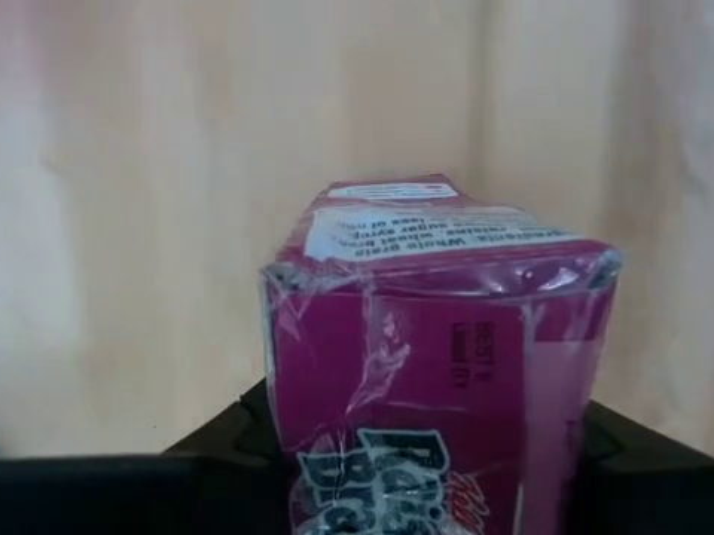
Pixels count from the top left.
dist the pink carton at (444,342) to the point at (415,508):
2.3 centimeters
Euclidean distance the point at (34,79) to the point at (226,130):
9.6 centimeters
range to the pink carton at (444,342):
5.7 centimeters
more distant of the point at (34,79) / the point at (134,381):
The point at (134,381)
